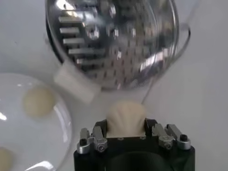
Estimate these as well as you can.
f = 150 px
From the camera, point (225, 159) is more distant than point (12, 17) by 35.7cm.
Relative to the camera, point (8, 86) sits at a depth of 40.6cm.
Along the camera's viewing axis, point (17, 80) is 41.3cm out.
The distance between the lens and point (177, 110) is 65.9cm.
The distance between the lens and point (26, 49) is 43.0cm.
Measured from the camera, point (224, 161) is 77.2cm away.
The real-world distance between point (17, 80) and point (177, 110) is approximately 60.1cm.
